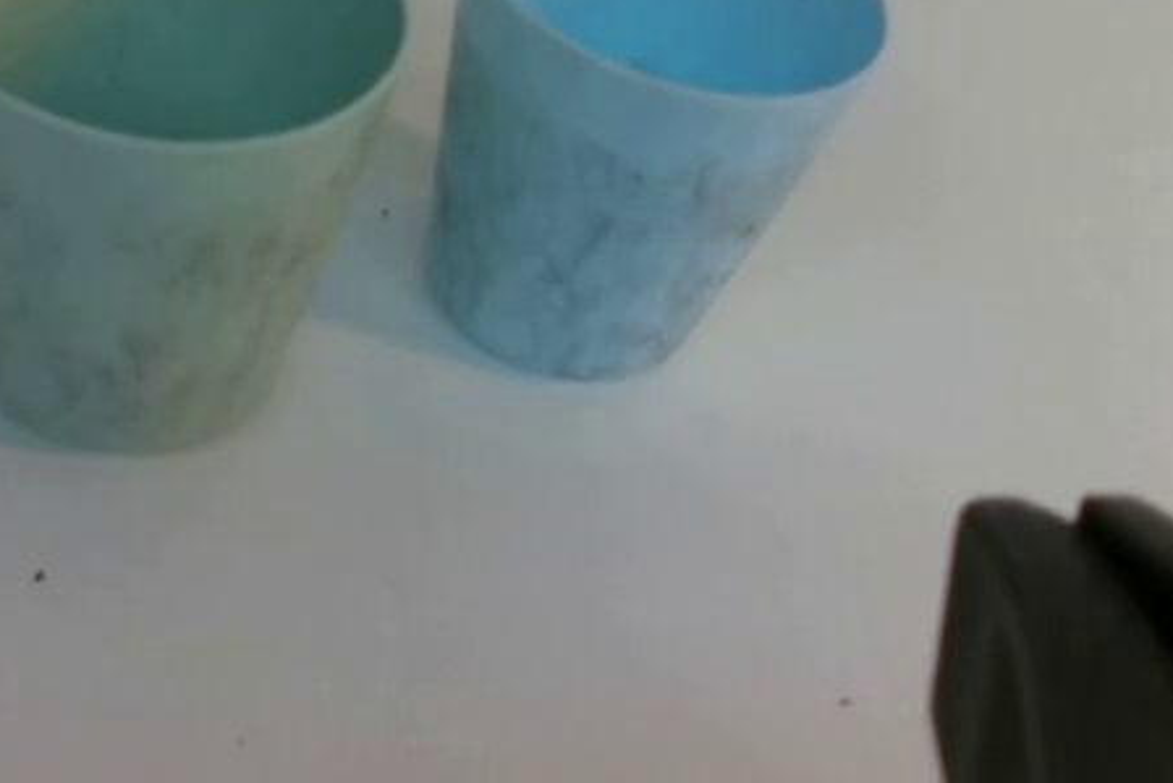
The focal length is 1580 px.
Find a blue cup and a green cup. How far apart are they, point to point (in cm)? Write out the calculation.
Blue cup: pixel (666, 35), depth: about 33.2 cm
Green cup: pixel (161, 37), depth: about 29.0 cm
Offset across the image: about 9.9 cm
Depth offset = 33.2 - 29.0 = 4.2 cm
Distance = sqrt(offset across the image^2 + depth offset^2) = sqrt(9.9^2 + 4.2^2) = 10.8 cm
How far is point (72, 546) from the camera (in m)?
0.277
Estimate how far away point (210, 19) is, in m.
0.288
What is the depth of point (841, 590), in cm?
30.8
